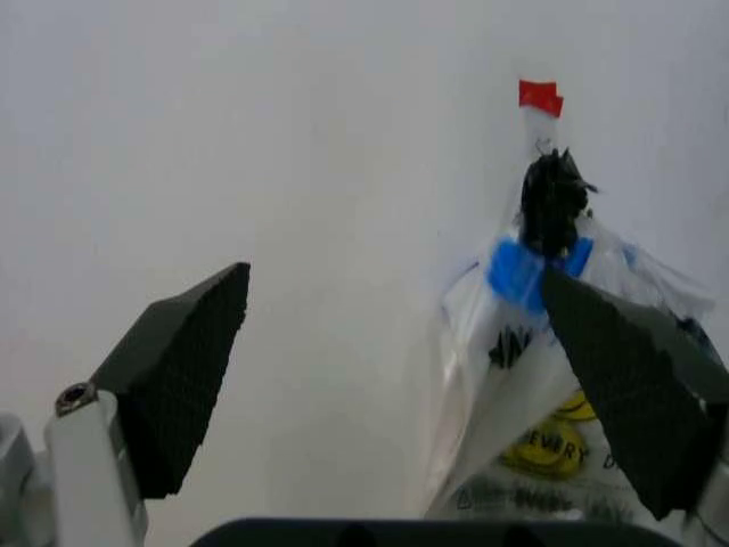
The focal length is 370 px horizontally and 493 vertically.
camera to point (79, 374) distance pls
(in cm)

roughly 43.1 cm

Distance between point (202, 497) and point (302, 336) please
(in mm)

roughly 193 mm

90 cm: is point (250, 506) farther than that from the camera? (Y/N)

N

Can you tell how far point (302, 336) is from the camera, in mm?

roughly 454 mm

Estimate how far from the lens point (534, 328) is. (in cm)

roughly 46.3 cm

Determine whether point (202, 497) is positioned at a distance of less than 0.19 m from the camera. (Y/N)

N

